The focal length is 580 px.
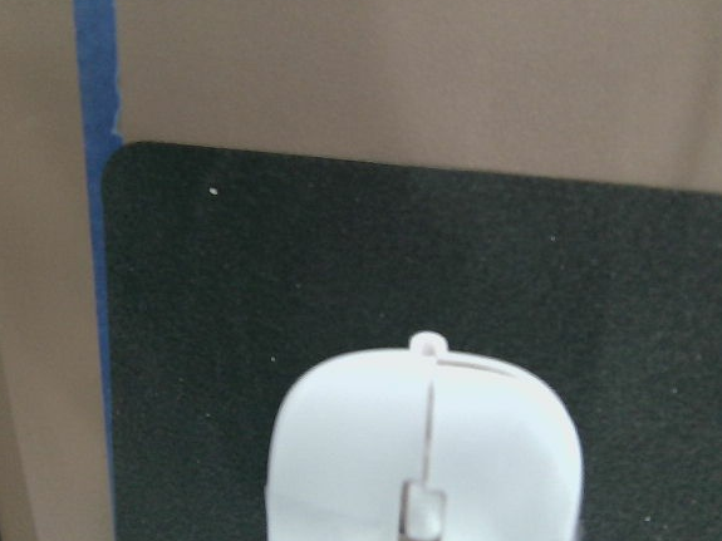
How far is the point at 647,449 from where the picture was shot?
5.97 inches

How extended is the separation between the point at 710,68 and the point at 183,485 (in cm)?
17.1

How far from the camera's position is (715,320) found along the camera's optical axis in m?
0.14

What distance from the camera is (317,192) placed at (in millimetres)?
142

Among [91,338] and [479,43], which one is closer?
[479,43]

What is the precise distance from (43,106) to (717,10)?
0.510 feet

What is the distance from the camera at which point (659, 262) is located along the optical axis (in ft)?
0.46

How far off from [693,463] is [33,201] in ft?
0.61

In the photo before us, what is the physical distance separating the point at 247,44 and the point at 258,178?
0.03 m

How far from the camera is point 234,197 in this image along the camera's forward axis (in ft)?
0.47

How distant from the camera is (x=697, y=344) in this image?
0.470 feet

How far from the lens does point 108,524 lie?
17.4 centimetres

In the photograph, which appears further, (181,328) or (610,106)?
(181,328)

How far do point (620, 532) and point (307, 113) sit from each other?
140 millimetres

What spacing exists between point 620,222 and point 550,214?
0.054 ft

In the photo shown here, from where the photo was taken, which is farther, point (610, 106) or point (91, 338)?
point (91, 338)

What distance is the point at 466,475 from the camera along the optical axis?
0.14m

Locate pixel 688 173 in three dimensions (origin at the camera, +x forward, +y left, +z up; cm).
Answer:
(13.3, -7.5, 2.2)

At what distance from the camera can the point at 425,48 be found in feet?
0.43

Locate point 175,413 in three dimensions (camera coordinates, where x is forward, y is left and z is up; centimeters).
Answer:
(16.2, 5.2, -4.0)

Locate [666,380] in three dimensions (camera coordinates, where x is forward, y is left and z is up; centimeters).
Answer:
(14.6, -7.7, -2.8)
